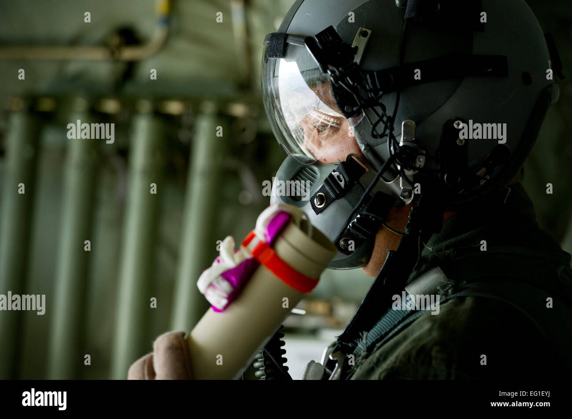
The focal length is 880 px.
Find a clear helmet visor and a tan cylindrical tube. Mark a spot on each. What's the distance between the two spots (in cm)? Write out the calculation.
Clear helmet visor: at (304, 108), depth ≈ 87.9 cm
Tan cylindrical tube: at (256, 308), depth ≈ 71.7 cm
Gap across the image ≈ 18.7 cm
Depth gap = 87.9 - 71.7 = 16.2 cm
Straight-line distance = √(gap across the image² + depth gap²) = √(18.7² + 16.2²) = 24.7 cm
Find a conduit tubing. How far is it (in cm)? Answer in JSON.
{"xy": [72, 256], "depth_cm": 196.5}
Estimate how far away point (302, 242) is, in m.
0.703
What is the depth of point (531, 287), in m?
0.789
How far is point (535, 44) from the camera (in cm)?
86.7
